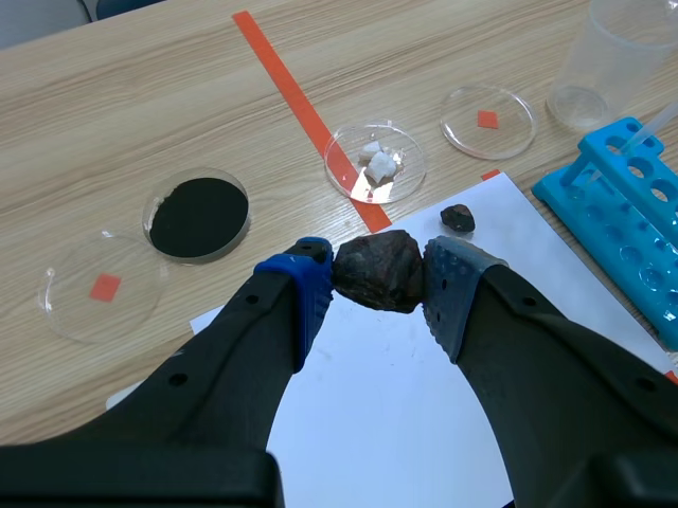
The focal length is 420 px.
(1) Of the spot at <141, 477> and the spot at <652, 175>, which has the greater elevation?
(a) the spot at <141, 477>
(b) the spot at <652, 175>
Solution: a
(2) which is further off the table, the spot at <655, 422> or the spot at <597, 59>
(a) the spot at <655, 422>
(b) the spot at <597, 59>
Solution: a
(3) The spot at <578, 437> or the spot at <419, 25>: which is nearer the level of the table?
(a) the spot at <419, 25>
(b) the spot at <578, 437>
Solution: a
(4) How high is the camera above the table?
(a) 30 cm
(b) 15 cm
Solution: a
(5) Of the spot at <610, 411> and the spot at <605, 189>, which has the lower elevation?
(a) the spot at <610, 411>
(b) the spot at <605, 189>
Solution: b
